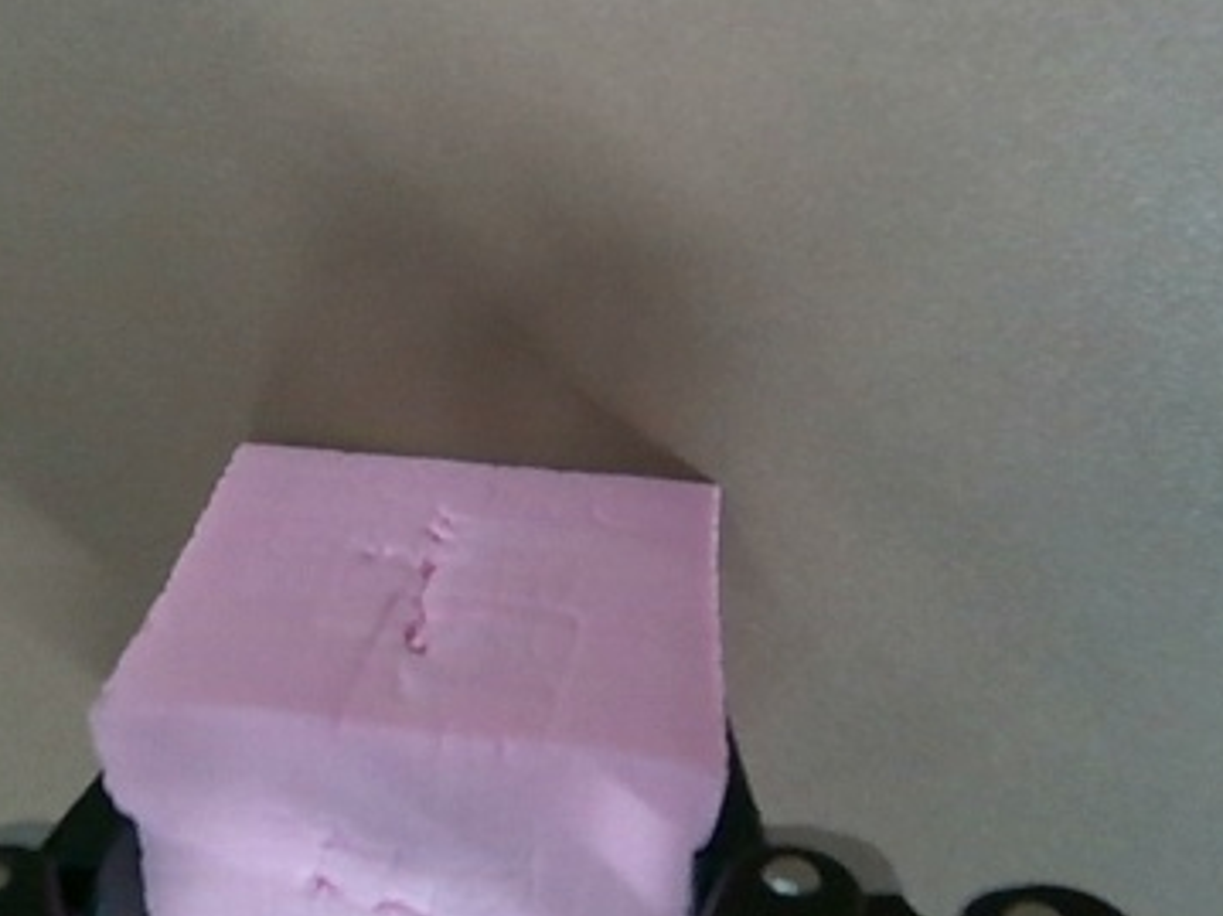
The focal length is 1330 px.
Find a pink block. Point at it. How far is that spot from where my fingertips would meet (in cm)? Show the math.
Where the fingertips would meet: at (435, 806), depth: about 16.4 cm
Pink block: at (413, 716), depth: about 12.5 cm
Ahead = object depth - fingertip depth = 12.5 - 16.4 = -3.9 cm
Right of the fingertips: about 0.0 cm
Down from the fingertips: about -2.4 cm
Distance = sqrt(ahead^2 + right^2 + down^2) = sqrt((-3.9)^2 + 0.0^2 + (-2.4)^2) = 4.6 cm
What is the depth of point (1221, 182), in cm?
15.1
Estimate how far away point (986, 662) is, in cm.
17.6
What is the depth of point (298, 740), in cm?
12.4
